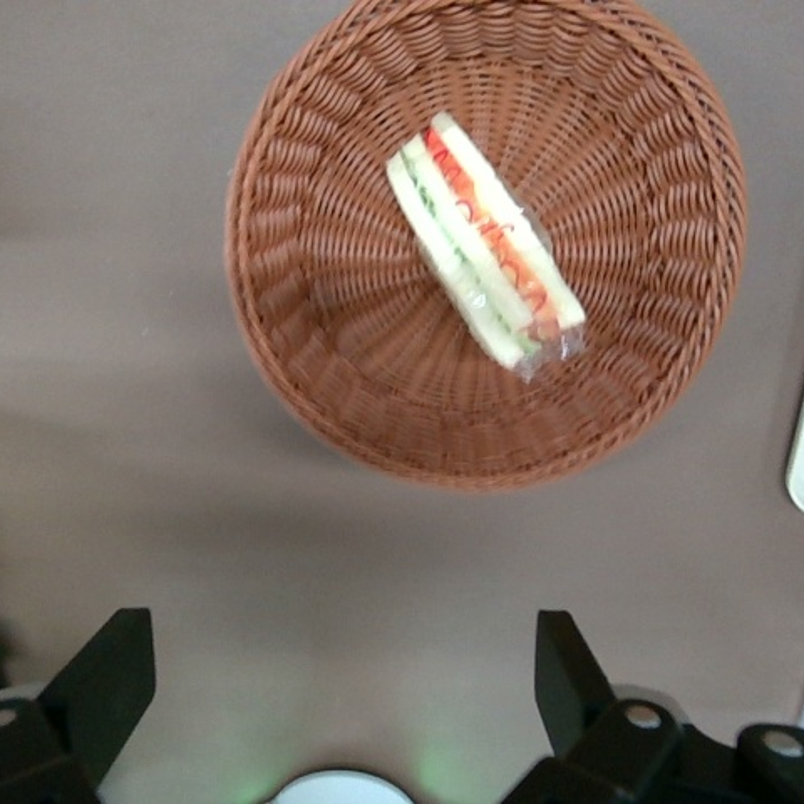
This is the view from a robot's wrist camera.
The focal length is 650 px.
The horizontal offset in the image from the tool tip to the basket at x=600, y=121 is 13.1 cm right.
Aligning the fingers with the basket, as seen in the wrist camera, takes a vertical move of 18.2 cm up.
Counting only the direction the gripper points, the basket is ahead of the jaw tips by 24.4 cm.
